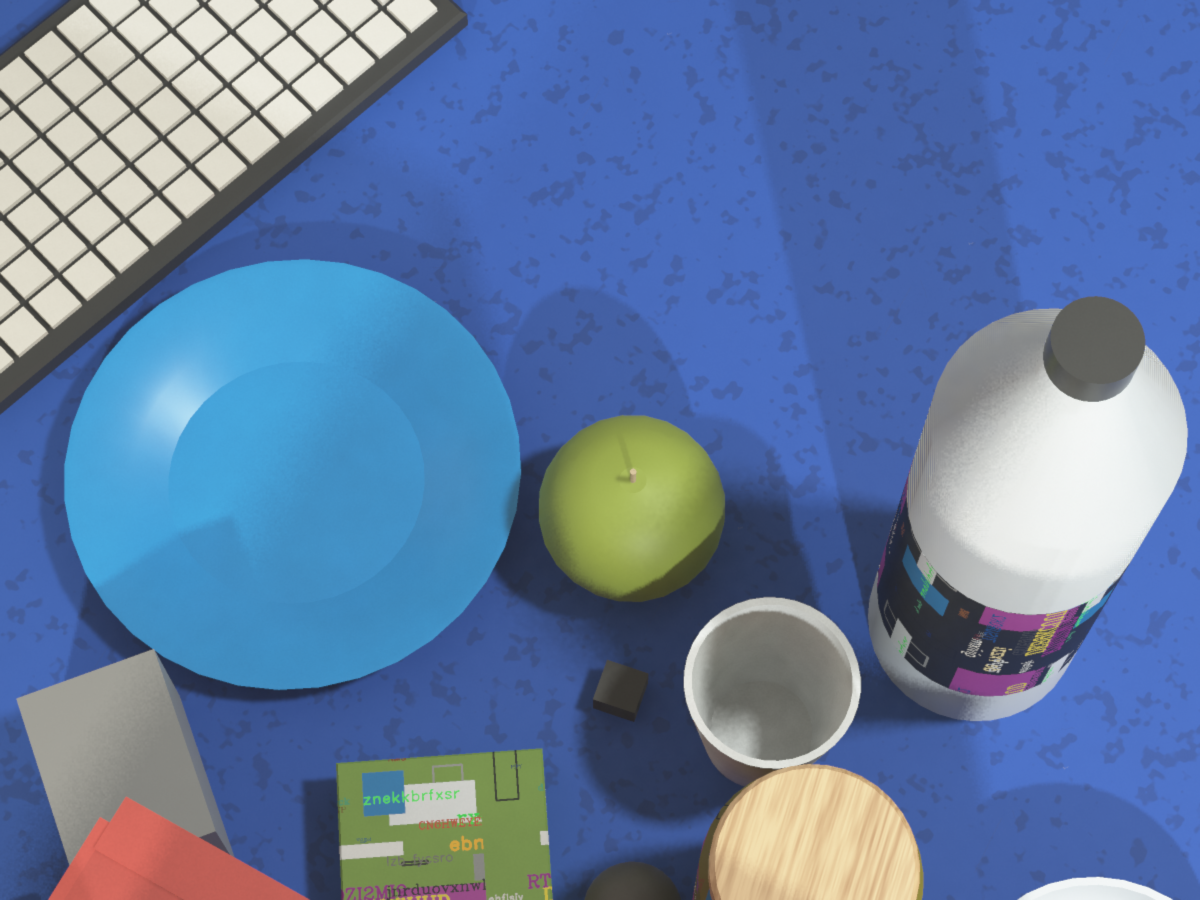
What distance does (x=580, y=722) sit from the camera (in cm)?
115.1

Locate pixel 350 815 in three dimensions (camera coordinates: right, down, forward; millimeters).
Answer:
(-100, 147, 1110)

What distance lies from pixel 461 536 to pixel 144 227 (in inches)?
7.84

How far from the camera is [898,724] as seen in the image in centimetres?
115.1

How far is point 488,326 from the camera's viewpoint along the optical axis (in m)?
1.212

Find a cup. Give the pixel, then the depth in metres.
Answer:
(770, 687), 1.152 metres

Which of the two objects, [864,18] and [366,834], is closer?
[366,834]

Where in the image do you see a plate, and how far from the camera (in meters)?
[292, 474], 1.184 meters

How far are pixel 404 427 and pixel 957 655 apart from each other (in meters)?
0.268

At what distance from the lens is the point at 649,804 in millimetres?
1139

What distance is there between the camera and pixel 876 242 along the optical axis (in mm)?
1226

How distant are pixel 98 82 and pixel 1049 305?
0.433 metres

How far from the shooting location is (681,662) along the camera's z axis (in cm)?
116.0

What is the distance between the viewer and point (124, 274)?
1205 millimetres

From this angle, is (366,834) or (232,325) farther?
(232,325)

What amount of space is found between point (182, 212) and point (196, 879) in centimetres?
47.1

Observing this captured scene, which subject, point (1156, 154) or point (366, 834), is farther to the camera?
point (1156, 154)

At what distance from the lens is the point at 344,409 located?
3.917 feet

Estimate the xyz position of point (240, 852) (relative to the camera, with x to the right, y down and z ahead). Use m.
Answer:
(-0.147, 0.165, 1.132)
